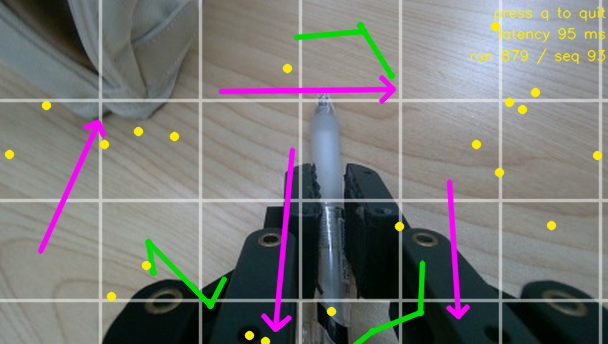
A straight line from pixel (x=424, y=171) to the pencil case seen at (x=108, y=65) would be 121mm long.
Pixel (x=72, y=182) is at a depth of 124mm.
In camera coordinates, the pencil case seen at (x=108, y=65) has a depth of 107mm.
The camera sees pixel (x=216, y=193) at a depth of 120mm.
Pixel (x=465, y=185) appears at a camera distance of 118mm.
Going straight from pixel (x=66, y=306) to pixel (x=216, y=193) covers 59mm.
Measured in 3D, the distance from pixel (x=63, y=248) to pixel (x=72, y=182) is 28mm.
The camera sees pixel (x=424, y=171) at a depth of 122mm.
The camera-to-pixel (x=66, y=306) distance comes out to 101mm.
